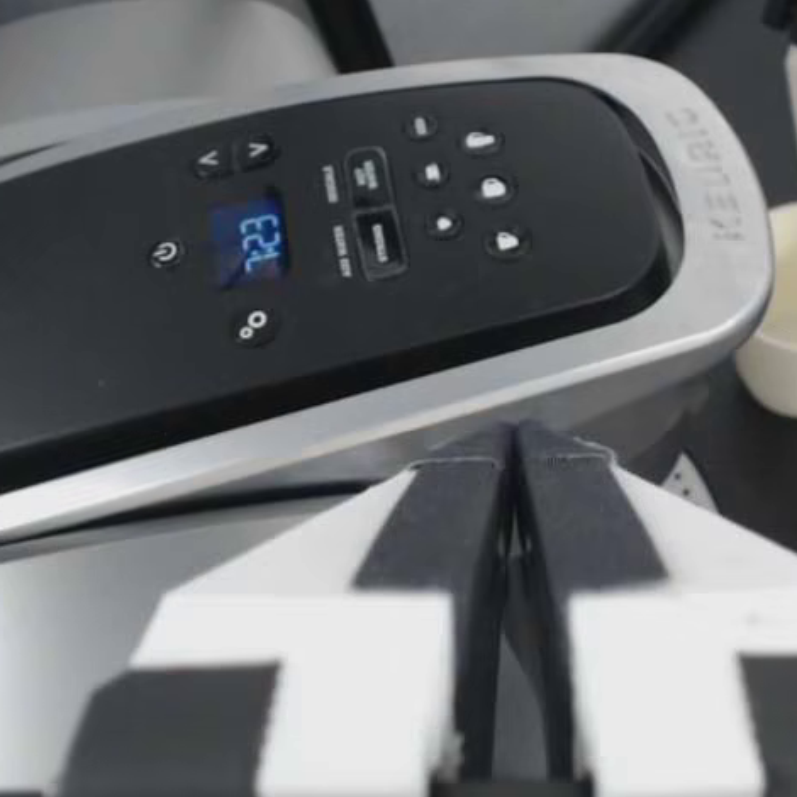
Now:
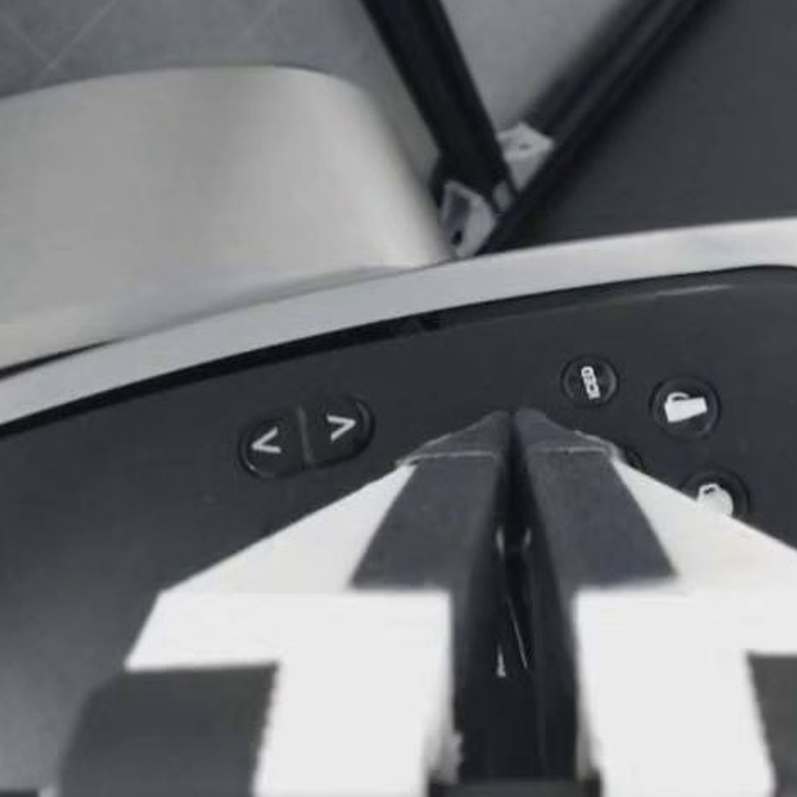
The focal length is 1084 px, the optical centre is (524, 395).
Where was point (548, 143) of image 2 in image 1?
hidden
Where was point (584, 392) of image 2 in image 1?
[416, 131]
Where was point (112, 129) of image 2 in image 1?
[129, 24]
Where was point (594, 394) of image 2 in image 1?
[423, 132]
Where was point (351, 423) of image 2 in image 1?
[264, 147]
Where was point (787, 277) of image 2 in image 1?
[557, 81]
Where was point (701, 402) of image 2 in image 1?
[490, 137]
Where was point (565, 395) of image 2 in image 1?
[404, 134]
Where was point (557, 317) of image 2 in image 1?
[404, 97]
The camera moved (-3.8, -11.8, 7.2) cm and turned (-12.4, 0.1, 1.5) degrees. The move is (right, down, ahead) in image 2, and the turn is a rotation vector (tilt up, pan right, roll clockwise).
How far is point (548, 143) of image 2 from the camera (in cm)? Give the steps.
Match in image 1: hidden, so can't triangulate
Depth ≈ 49.8 cm
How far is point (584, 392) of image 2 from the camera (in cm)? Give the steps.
Match in image 1: (416, 131)
Lens distortion: small
With the camera's turn undone = (416, 131) rotated by (12.4, -0.1, -1.5) degrees = (395, -132)
Parallax in y = -132 - 392 = -524 px
Pixels from centre = -132 - 395 = -527 px
Depth = (focal length · move down - pixels from centre · move ahead) / parallax = (1084 · (-11.8) - (-527) · 7.2) / (-524) = (-12791.2 - (-3794.4)) / (-524) = -8996.8 / (-524) = 17.2 cm
